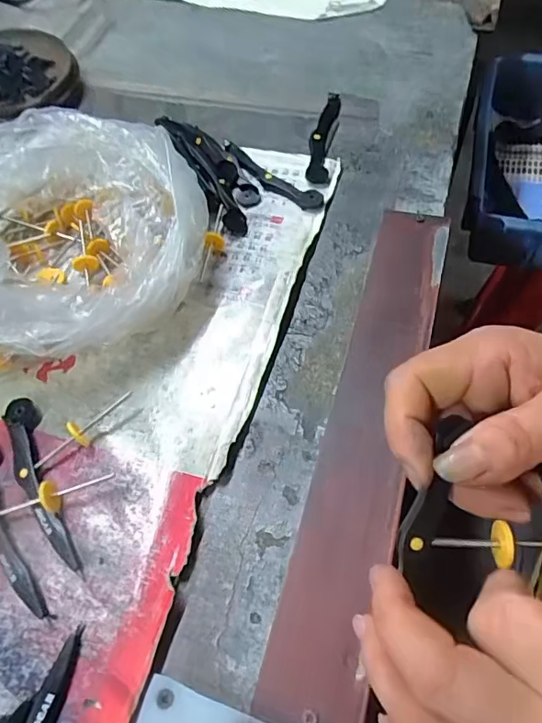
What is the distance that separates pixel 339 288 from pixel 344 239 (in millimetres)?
44

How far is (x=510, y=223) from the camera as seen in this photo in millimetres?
495

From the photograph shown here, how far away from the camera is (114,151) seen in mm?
357

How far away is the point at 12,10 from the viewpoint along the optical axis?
0.57 meters

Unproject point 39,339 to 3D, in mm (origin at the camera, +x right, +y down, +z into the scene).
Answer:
(-130, -12, 292)

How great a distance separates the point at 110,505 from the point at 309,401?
0.420ft

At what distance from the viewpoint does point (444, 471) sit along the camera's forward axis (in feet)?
0.61

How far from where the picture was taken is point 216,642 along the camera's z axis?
0.813 feet

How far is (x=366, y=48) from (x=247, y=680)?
52.0 centimetres

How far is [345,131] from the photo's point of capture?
17.15 inches

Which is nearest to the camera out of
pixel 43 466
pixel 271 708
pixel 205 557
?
pixel 271 708

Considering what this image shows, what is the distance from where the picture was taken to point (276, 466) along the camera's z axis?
0.957ft

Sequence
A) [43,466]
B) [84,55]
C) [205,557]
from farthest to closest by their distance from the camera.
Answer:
[84,55], [43,466], [205,557]

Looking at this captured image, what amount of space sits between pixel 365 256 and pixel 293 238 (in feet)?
0.17

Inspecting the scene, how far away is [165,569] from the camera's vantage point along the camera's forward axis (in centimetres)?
26.3

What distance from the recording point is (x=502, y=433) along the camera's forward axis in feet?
0.61

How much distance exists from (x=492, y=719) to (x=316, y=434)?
0.560 ft

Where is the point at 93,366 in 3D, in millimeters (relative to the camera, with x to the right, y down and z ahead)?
(-115, 3, 336)

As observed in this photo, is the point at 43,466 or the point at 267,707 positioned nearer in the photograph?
the point at 267,707

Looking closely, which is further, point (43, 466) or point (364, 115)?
point (364, 115)

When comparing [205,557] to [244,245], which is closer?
[205,557]

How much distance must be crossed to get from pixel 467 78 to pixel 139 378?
38.4 cm

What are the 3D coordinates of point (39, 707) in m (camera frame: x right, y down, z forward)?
(-0.106, 0.158, 0.234)
